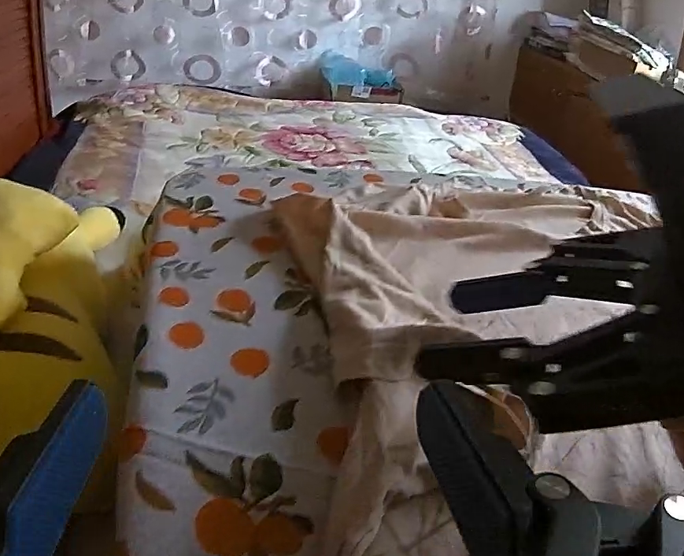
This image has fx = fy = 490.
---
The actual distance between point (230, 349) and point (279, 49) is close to 77.0 inches.
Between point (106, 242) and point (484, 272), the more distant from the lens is point (106, 242).
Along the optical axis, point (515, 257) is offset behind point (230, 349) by 4.8 inches.
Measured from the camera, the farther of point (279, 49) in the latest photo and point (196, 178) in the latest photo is point (279, 49) in the latest photo.
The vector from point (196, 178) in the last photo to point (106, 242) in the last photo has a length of 11.1 inches.
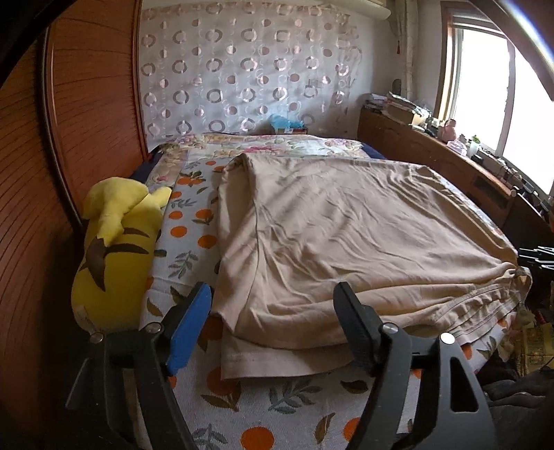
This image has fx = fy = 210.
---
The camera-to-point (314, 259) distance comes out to 7.7 inches.
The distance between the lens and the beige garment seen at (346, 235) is 9.1 inches.
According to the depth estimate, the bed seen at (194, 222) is 9.5 inches from the camera.
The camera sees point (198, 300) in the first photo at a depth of 10.7 inches.
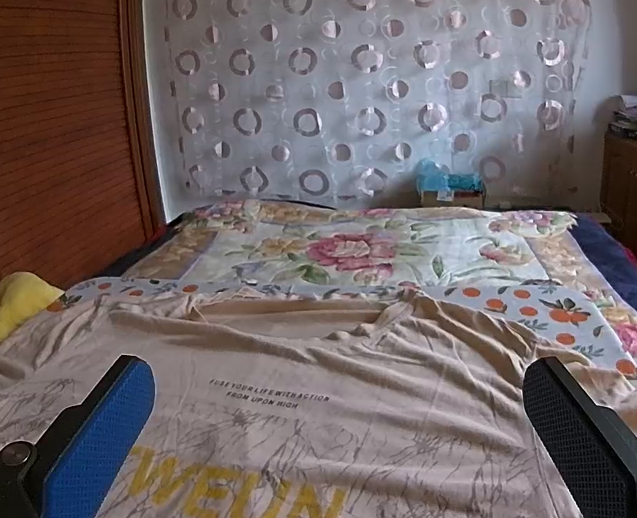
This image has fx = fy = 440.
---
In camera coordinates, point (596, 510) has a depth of 2.5 inches.
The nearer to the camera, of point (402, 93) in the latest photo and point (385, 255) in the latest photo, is point (385, 255) in the latest photo.
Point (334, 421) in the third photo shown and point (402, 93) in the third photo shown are 76.0 inches apart.
